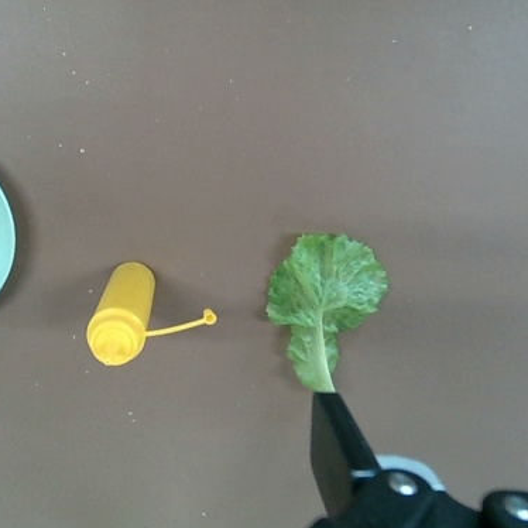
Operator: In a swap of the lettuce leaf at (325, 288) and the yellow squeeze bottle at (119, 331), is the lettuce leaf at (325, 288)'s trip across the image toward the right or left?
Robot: Left.
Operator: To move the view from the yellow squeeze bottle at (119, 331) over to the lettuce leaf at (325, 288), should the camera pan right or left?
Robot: Right.
